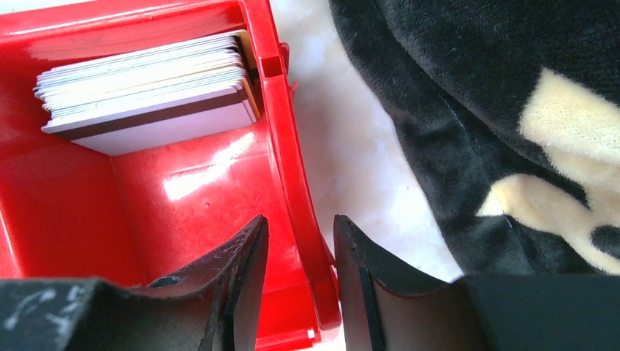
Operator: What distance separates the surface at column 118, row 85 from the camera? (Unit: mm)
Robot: About 133 mm.
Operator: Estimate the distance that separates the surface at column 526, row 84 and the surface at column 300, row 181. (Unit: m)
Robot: About 0.086 m.
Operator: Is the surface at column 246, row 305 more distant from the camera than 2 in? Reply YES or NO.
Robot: YES.
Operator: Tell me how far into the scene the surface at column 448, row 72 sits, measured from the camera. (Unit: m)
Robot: About 0.128 m.
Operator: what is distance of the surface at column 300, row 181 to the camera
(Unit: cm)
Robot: About 12.1 cm.
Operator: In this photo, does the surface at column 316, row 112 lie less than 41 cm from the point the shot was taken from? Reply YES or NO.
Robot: YES.
